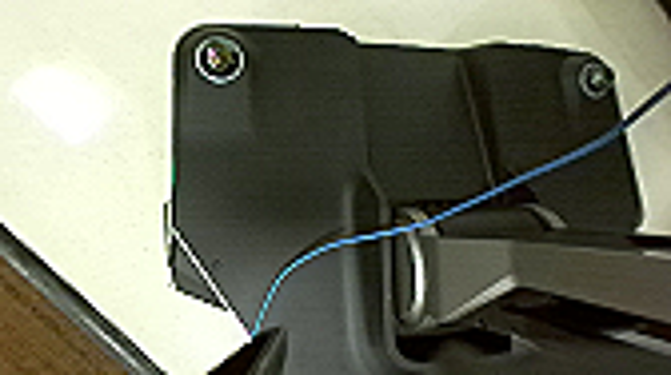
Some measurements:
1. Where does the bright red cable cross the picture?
The cable is blue, not red; it crosses the dark part.
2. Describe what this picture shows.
A dark plastic mechanical part with two round screw-like fasteners and a thin cable running across it is seen above a pale, shiny surface.
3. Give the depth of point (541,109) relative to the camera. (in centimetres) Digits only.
52
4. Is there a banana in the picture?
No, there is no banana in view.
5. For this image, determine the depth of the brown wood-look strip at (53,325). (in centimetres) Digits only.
59
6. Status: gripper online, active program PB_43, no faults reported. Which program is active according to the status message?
PB_43
